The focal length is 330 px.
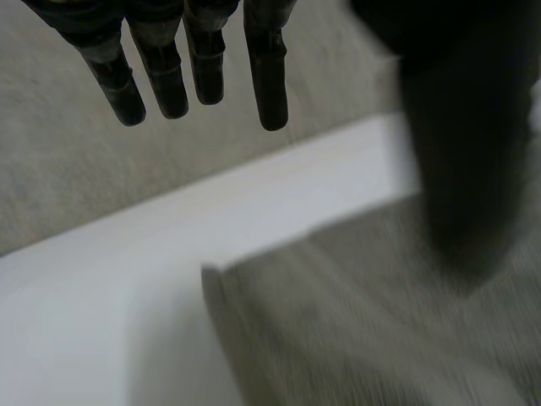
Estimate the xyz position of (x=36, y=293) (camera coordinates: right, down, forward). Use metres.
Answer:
(-0.271, 0.102, 0.380)

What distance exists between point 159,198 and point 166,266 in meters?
0.219

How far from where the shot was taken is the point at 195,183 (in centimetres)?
58.4

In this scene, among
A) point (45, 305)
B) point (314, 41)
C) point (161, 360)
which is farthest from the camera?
point (314, 41)

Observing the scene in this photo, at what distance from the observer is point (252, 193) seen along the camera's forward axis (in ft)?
1.744

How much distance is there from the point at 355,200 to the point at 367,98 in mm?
332

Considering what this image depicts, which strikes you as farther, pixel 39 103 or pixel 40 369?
pixel 39 103

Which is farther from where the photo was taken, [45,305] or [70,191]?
[70,191]

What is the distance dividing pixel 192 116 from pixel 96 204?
0.691 feet

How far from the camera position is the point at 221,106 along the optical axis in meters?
0.563

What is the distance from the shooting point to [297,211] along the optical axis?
43.4 centimetres

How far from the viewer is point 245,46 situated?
0.547m

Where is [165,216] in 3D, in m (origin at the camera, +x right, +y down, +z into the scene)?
(-0.167, 0.018, 0.523)

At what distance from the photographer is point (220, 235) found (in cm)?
42.2

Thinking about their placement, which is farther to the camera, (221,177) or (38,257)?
(221,177)

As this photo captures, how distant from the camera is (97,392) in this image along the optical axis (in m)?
0.231

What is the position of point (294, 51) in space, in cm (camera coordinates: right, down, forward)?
(4.1, -27.2, 58.1)

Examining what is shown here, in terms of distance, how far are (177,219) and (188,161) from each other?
4.59 inches

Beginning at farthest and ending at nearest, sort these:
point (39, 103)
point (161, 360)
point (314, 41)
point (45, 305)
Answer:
point (314, 41), point (39, 103), point (45, 305), point (161, 360)

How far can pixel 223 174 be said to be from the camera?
0.599 m

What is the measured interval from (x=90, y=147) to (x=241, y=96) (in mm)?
255

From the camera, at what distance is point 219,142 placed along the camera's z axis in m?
0.579

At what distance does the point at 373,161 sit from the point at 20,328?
0.506 meters
